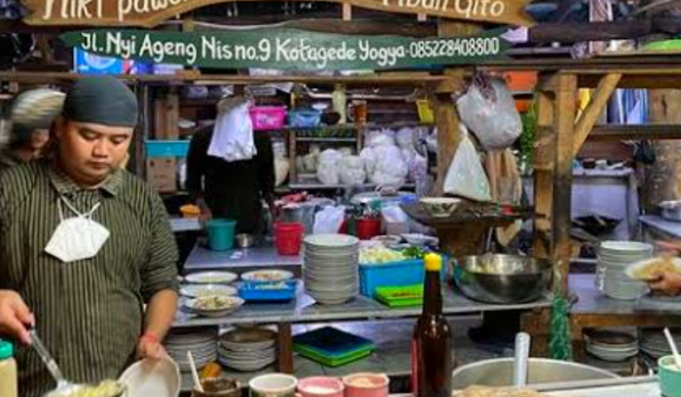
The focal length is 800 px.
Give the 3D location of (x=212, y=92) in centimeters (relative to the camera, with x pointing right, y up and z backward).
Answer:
(-185, 154, -1154)

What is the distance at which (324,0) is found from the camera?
199 inches

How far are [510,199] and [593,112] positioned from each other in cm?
124

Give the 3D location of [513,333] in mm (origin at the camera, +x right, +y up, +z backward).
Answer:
(1097, -854, -5102)

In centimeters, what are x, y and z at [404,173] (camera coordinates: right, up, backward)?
(86, 34, -1063)

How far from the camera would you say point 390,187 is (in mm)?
10416

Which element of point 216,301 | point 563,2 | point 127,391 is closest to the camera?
point 127,391

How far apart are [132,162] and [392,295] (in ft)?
21.7

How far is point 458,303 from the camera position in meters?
4.55

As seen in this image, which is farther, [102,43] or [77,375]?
[102,43]

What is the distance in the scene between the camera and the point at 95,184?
2870 millimetres

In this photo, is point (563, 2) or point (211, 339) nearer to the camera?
point (211, 339)

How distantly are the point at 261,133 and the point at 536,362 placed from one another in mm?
5489

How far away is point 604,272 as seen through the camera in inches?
197

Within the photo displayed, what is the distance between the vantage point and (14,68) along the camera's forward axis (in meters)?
7.71

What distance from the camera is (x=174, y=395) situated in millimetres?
2392

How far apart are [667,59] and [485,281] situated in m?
1.59

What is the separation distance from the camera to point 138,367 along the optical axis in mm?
2478

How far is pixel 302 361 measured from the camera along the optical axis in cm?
473

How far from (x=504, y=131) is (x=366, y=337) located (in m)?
1.56

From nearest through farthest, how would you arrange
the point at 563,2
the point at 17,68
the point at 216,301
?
the point at 216,301
the point at 17,68
the point at 563,2

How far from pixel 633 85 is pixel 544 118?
56 centimetres

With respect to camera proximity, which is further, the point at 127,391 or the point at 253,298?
the point at 253,298
